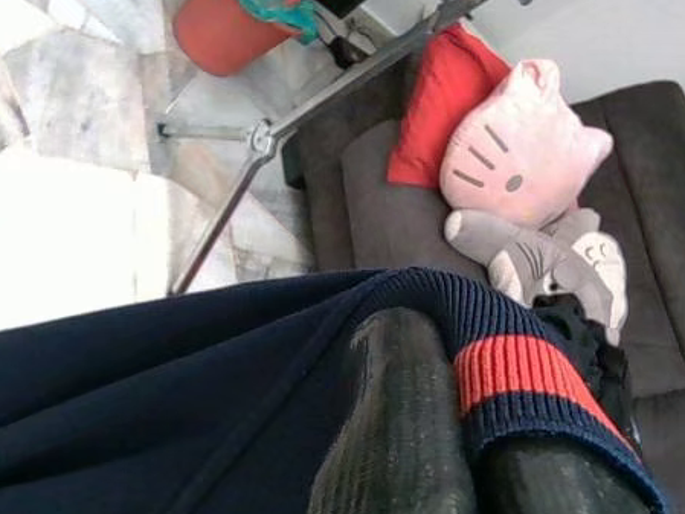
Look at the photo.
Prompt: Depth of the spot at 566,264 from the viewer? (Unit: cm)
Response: 125.1cm.

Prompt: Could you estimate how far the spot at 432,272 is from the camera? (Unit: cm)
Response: 10.4cm.

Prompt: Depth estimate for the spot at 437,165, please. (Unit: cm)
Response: 131.9cm.

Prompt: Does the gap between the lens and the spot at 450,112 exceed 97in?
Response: No.

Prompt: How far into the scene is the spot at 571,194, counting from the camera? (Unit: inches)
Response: 52.9in.

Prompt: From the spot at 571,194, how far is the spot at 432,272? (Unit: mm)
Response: 1343mm.

